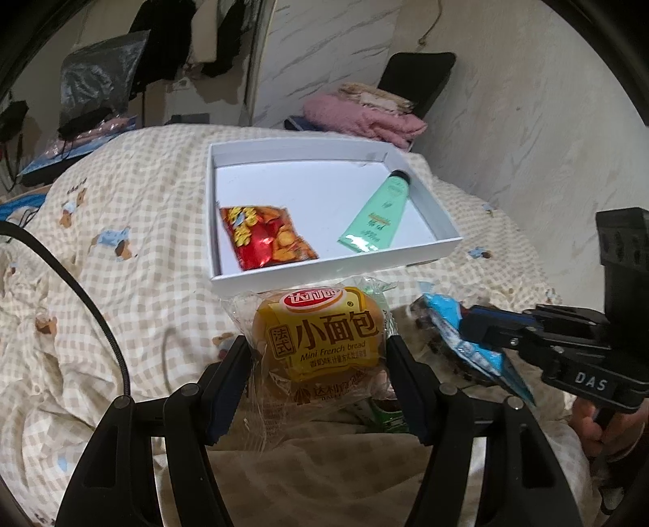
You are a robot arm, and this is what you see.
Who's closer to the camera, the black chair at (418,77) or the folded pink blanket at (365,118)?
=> The folded pink blanket
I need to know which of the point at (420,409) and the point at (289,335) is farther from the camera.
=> The point at (289,335)
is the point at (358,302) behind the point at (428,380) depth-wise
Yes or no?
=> Yes
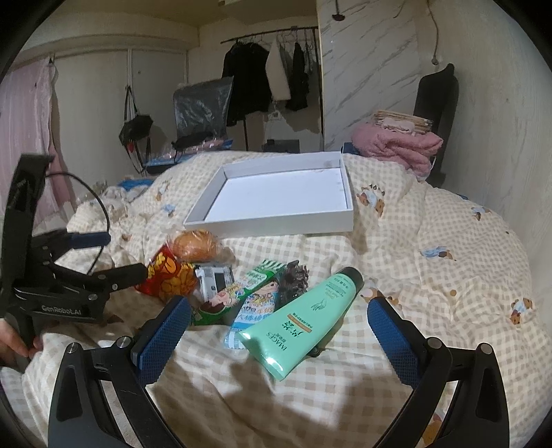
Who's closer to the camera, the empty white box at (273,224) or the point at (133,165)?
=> The empty white box at (273,224)
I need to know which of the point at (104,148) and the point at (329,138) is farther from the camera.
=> The point at (104,148)
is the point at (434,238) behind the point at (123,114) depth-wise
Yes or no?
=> No
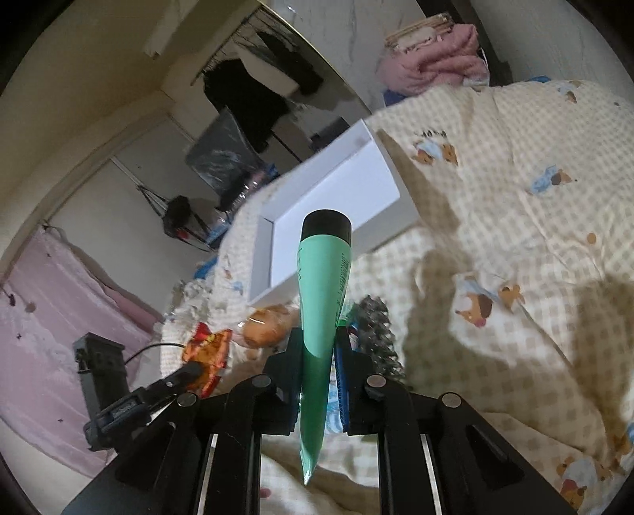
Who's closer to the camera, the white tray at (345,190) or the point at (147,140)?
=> The white tray at (345,190)
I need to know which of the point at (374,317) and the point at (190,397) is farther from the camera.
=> The point at (374,317)
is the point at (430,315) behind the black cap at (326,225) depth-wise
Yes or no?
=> Yes
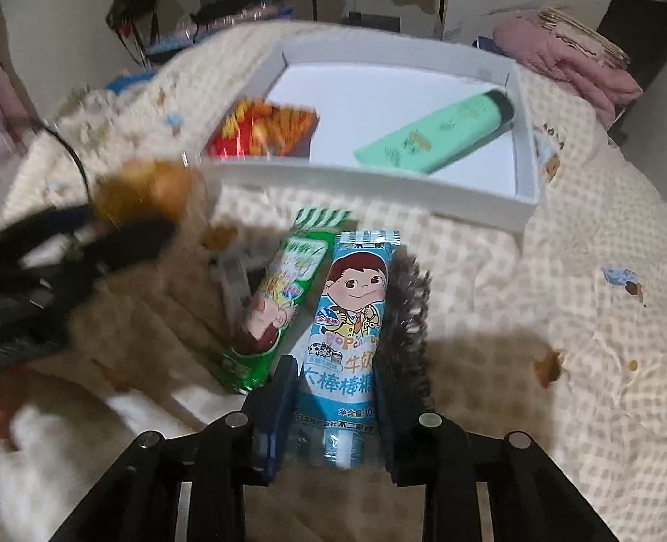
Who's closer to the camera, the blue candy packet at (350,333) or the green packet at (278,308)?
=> The blue candy packet
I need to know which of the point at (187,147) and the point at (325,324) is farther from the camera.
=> The point at (187,147)
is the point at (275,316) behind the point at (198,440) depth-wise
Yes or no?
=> Yes
